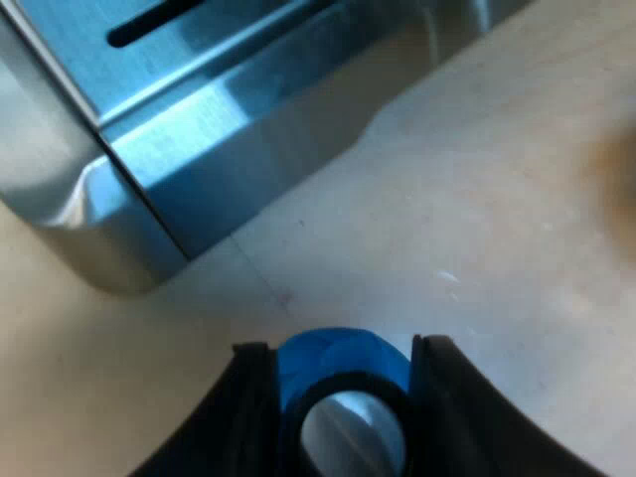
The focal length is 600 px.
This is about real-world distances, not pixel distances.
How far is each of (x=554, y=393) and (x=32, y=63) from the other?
0.524 feet

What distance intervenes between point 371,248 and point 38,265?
0.311 feet

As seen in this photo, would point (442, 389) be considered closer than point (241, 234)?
Yes

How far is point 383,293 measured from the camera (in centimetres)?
17.9

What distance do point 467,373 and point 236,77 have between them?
77 millimetres

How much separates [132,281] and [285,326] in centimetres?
4.6

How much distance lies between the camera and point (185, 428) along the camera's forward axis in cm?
8.5

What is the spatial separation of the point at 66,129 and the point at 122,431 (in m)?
0.08

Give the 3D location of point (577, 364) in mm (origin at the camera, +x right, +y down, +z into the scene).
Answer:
(75, 33, 182)

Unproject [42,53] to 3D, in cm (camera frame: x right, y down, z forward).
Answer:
(-5.7, -4.1, 12.3)

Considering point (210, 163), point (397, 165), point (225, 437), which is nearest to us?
point (225, 437)

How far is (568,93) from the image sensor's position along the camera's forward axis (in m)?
0.20

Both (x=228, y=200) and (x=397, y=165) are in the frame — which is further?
(x=397, y=165)

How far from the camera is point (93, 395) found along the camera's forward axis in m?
0.16

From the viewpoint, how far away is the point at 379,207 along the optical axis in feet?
0.61

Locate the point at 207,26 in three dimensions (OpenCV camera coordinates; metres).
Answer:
(-0.025, -0.048, 0.128)

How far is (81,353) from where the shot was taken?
16.6cm

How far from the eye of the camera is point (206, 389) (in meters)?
0.17

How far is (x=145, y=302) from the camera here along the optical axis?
171mm

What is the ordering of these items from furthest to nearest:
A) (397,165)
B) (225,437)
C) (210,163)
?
(397,165), (210,163), (225,437)

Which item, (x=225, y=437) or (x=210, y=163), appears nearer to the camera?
(x=225, y=437)

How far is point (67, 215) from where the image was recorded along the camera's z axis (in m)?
0.12

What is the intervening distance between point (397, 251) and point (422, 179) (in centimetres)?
2.5
